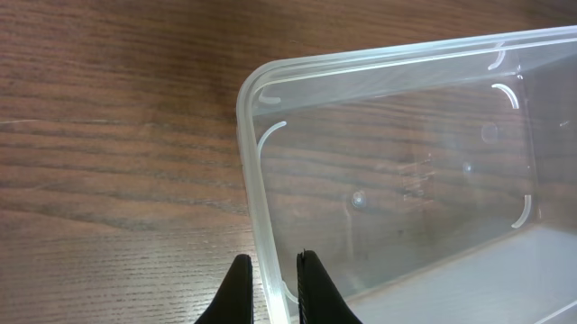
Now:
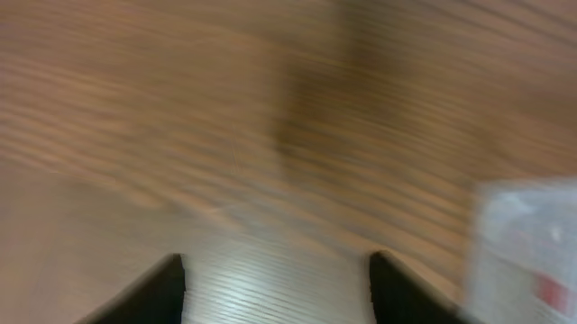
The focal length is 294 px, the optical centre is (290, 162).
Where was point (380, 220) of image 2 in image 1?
[153, 178]
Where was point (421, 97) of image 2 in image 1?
[164, 36]
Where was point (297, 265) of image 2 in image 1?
[68, 257]
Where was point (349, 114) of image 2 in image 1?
[80, 69]
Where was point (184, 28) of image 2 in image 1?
out of view
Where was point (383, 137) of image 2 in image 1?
[131, 87]
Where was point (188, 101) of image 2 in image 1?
out of view
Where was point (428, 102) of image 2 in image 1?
[173, 39]
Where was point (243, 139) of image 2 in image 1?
out of view
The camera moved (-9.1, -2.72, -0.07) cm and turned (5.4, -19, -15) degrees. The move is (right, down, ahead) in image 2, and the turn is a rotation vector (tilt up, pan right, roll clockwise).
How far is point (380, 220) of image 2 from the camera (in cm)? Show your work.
Same point in image 1: (153, 178)
Lens distortion: small
Without the rotation = (153, 178) rotated by (-5.4, 19, 15) degrees = (255, 182)
Parallax in x = 255 - 380 = -125 px
Pixels from centre = 255 - 290 = -35 px
Depth = (focal length * move right - pixels from centre * move ahead) / parallax = (294 * (-9.1) - (-35) * (-0.07)) / (-125) = (-2675.4 - 2.45) / (-125) = -2677.85 / (-125) = 21.4 cm
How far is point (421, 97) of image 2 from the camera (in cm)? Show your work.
Same point in image 1: (164, 36)
Lens distortion: small
Without the rotation = (164, 36) rotated by (-5.4, 19, 15) degrees = (299, 61)
Parallax in x = 299 - 421 = -122 px
Pixels from centre = 299 - 290 = 9 px
Depth = (focal length * move right - pixels from centre * move ahead) / parallax = (294 * (-9.1) - 9 * (-0.07)) / (-122) = (-2675.4 - (-0.63)) / (-122) = -2674.77 / (-122) = 21.9 cm
